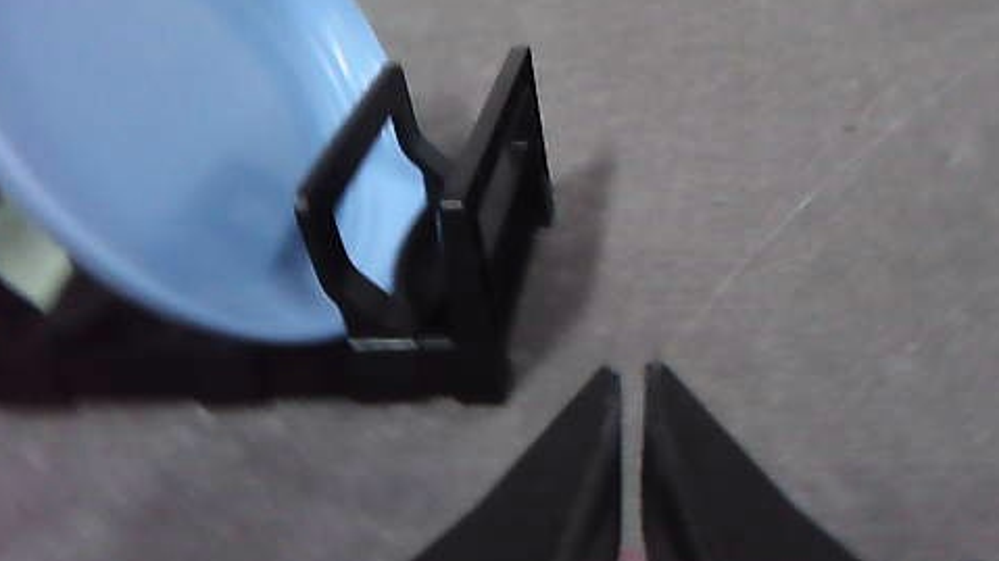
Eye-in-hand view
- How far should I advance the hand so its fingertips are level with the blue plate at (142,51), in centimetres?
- Around 21.2 centimetres.
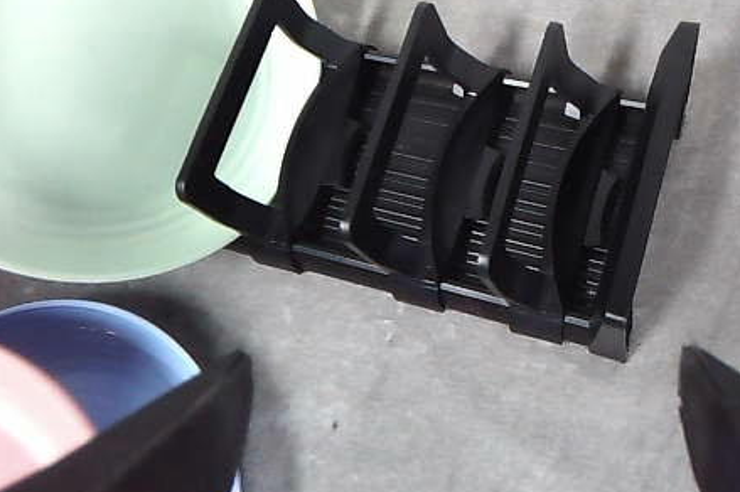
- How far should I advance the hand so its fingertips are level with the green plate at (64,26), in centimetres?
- Around 22.6 centimetres.
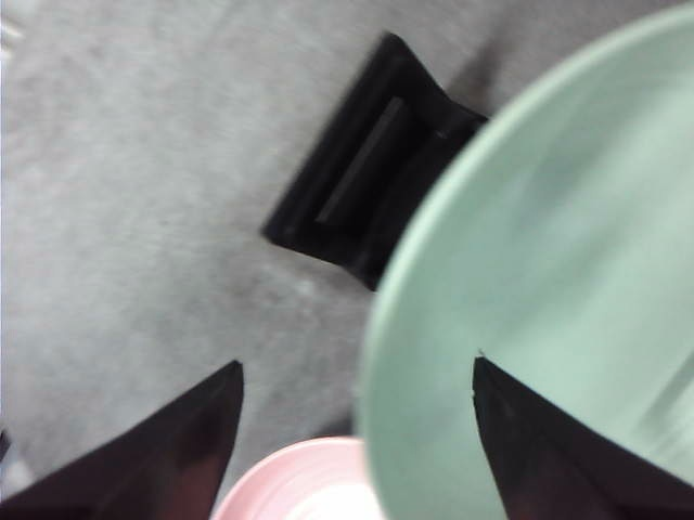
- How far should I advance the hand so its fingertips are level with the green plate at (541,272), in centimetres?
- Around 4.3 centimetres.
